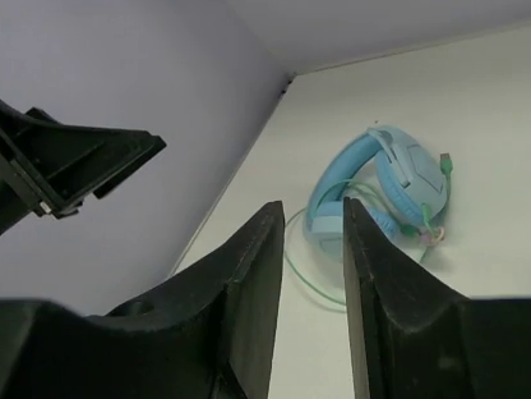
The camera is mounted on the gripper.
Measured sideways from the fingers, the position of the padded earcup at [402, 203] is 8.6 cm to the right.
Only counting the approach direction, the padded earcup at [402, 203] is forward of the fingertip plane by 22.8 cm.
